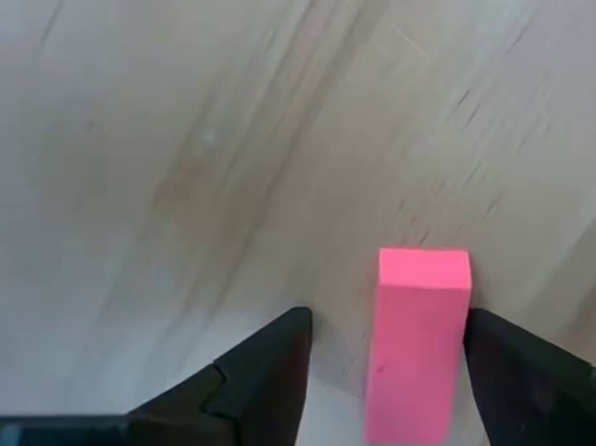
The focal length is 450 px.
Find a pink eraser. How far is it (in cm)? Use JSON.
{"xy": [416, 345], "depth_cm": 10.0}
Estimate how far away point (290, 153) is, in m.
0.090
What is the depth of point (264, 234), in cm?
9.6
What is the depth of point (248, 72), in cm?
8.5
